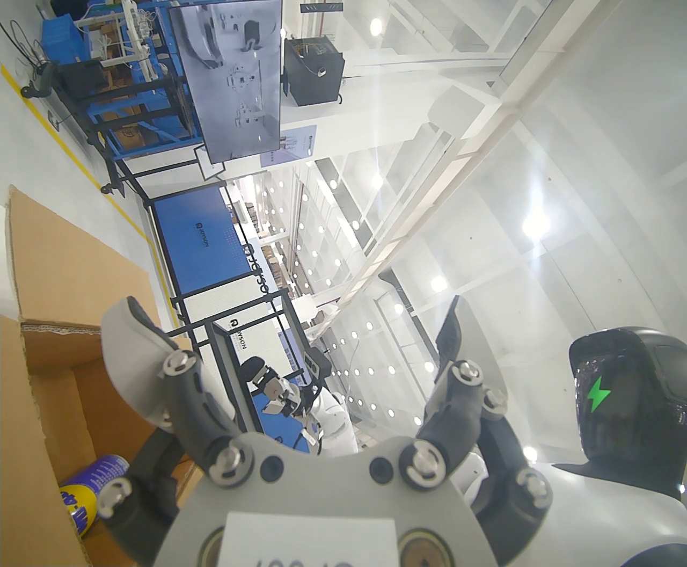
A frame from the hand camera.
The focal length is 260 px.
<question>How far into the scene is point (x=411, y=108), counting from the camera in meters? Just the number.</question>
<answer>3.78</answer>
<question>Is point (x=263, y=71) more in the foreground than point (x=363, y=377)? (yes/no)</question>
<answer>Yes.</answer>
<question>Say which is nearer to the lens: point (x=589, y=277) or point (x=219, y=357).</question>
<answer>point (x=219, y=357)</answer>
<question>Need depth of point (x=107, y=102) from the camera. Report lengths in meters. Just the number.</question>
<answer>2.16</answer>
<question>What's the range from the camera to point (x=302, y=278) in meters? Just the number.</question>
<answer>6.24</answer>
